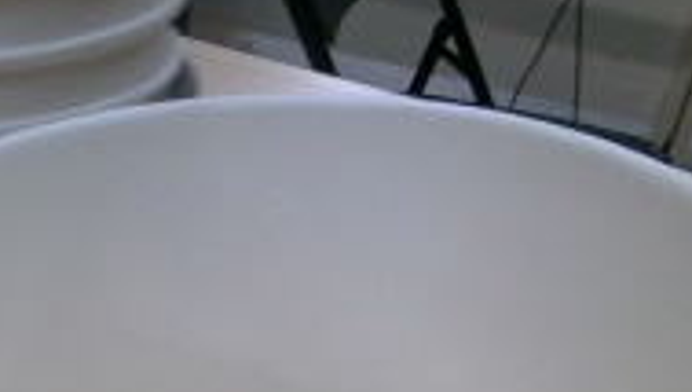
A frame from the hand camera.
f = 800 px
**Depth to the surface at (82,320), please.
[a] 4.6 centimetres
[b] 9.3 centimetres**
b

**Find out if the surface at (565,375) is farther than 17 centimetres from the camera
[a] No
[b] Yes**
a

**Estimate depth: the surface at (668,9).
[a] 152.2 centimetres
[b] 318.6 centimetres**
a

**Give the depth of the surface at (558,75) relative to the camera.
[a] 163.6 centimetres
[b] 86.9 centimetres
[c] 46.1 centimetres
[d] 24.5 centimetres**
a

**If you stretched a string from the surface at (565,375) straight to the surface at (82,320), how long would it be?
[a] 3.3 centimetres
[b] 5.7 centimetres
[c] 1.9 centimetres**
b

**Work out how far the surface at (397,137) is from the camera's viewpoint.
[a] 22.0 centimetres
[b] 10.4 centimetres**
b

